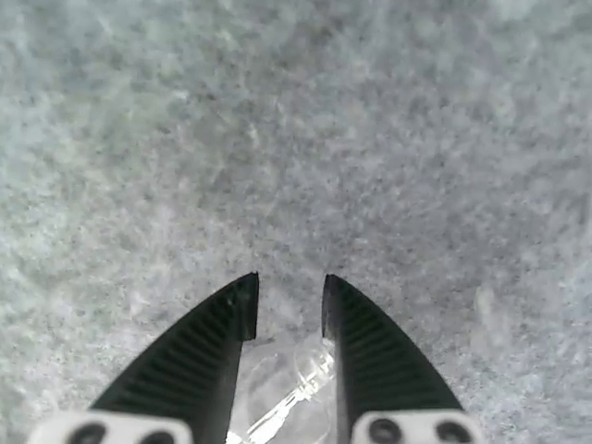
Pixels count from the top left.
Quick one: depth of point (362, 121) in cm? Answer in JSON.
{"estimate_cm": 11.7}
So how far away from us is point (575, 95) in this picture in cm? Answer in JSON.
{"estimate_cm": 11.2}
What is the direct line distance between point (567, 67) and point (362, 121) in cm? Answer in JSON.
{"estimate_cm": 5.5}
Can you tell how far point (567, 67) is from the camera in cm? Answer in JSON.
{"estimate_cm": 10.9}
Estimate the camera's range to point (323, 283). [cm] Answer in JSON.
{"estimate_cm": 13.8}
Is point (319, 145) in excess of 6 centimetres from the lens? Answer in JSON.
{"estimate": true}
